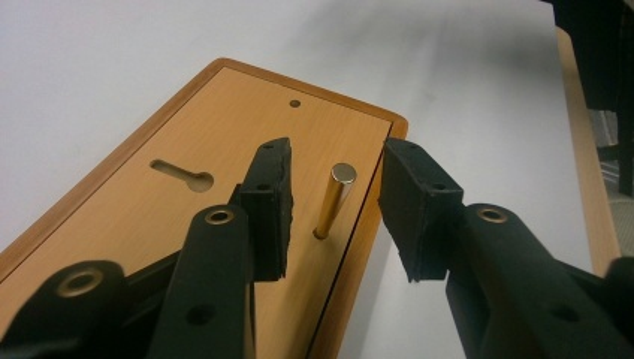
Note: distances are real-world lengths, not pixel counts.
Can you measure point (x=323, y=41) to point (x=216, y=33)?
8.7 centimeters or so.

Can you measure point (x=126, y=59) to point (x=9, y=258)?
15.7 centimeters or so.

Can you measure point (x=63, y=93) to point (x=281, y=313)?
19.2 centimeters or so.

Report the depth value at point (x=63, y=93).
19.9 centimeters or so.

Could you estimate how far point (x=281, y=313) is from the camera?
The camera is 12.5 centimeters from point (x=281, y=313).

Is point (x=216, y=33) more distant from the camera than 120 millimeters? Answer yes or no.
Yes.

